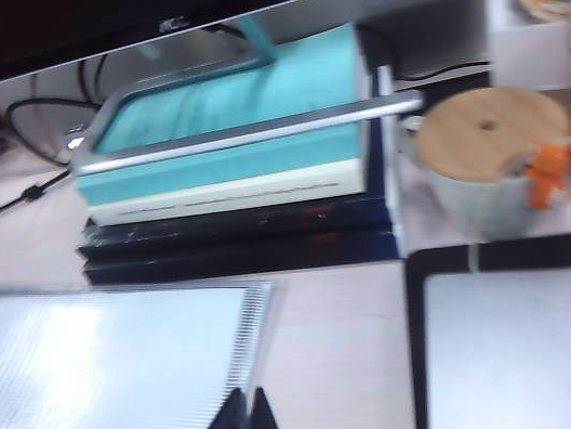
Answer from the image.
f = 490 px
What's the camera's distance to the lidded mug at (481,160)? Use meters. Reply in plain English.
Roughly 0.328 m from the viewpoint.

What's the camera's distance to the spot at pixel (134,156)? Use meters. Reply in plain English.
Roughly 0.429 m from the viewpoint.

What's the camera's distance to the spot at pixel (55,80)? Use meters. Reply in plain English.
Roughly 0.635 m from the viewpoint.

What's the camera's distance to the spot at pixel (400,29)? Use meters. Reply in plain English.
Roughly 0.552 m from the viewpoint.

What's the camera's distance to the spot at pixel (322,4)? Use meters. Reply in plain English.
Roughly 0.544 m from the viewpoint.

